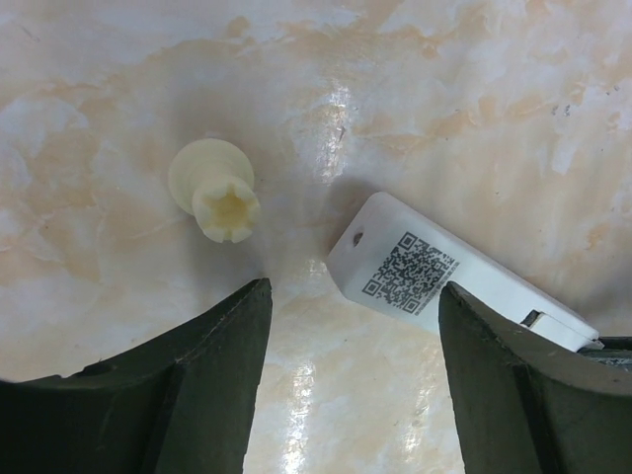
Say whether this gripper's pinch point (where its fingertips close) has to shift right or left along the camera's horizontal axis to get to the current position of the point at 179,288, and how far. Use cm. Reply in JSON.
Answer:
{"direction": "left", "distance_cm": 5.7}

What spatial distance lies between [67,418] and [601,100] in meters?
0.210

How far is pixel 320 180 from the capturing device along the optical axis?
146mm

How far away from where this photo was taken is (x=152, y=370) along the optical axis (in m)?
0.075

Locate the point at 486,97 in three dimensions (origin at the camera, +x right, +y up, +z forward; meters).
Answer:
(0.064, 0.052, 0.154)

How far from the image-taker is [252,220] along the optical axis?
105 mm

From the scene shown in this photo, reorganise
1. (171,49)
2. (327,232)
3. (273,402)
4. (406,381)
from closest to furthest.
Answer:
(171,49) < (327,232) < (273,402) < (406,381)

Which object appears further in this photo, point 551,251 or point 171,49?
point 551,251

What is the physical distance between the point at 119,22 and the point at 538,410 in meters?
0.128

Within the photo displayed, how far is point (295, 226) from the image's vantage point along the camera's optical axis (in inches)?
5.88

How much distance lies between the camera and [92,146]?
0.121 meters

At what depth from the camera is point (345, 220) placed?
155 millimetres

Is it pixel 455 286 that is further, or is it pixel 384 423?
pixel 384 423

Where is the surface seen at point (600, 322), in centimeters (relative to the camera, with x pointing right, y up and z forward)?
(16.6, -5.0, 23.4)

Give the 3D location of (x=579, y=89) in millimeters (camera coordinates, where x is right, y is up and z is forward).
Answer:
(109, 61, 167)

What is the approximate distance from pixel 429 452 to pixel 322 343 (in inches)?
4.21

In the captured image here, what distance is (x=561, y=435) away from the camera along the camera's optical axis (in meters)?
0.059

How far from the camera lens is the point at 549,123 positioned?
16.8 centimetres

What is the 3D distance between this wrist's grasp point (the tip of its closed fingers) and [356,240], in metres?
0.019

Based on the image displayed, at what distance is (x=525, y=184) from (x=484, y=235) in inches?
1.11

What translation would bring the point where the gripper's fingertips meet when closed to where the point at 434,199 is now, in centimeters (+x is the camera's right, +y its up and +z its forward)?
(3.4, 3.4, 1.5)

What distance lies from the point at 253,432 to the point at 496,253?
0.424ft

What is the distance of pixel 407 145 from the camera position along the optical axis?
0.151m

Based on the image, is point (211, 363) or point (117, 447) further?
point (211, 363)

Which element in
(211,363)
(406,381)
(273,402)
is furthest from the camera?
(406,381)

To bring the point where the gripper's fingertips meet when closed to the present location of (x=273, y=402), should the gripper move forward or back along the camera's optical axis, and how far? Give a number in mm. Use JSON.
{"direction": "forward", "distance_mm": 26}

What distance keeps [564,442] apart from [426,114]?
117 mm
